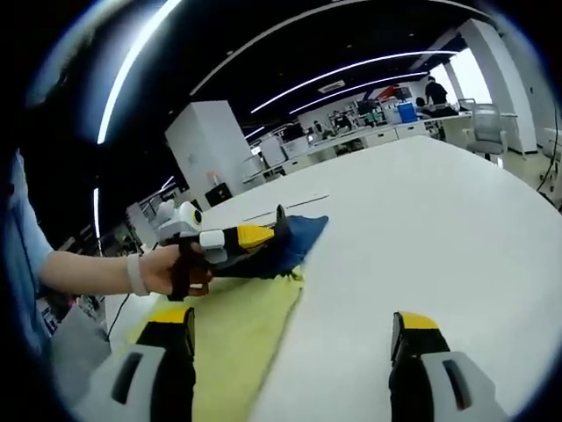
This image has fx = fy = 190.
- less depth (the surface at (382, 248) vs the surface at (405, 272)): the surface at (405, 272)
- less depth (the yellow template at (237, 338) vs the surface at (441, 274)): the surface at (441, 274)
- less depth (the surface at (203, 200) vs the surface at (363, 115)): the surface at (203, 200)
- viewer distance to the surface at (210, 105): 2.60 m
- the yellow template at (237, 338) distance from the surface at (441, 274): 0.21 m
